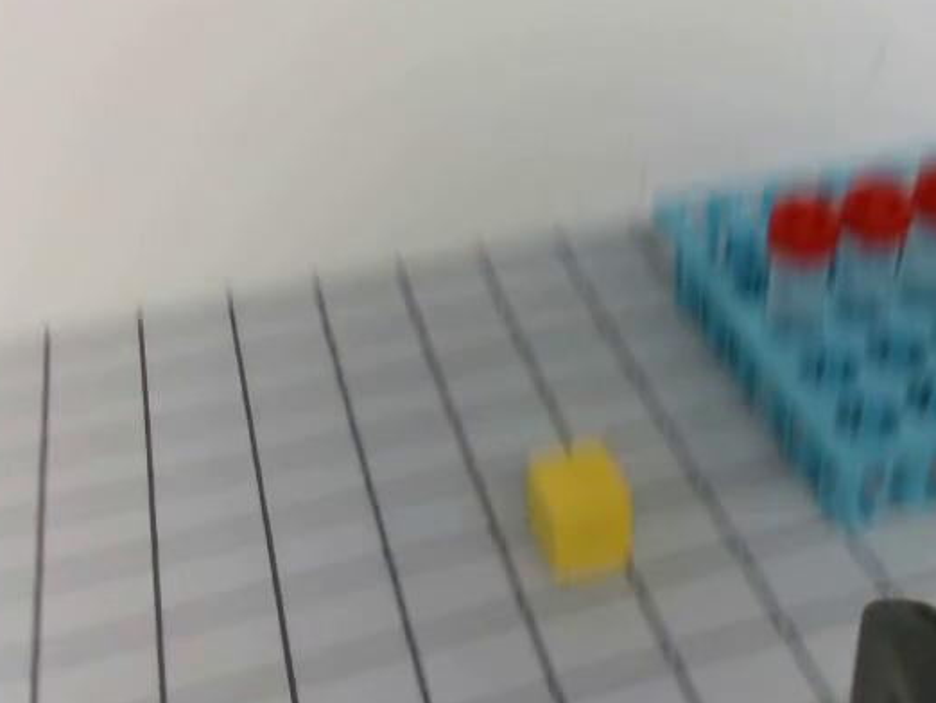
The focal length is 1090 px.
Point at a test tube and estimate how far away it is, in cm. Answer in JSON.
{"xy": [804, 228], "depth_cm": 53.0}
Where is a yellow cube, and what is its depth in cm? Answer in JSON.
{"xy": [578, 488], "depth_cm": 47.9}
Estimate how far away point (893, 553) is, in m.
0.49
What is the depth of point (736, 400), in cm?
57.7
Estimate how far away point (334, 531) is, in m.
0.51
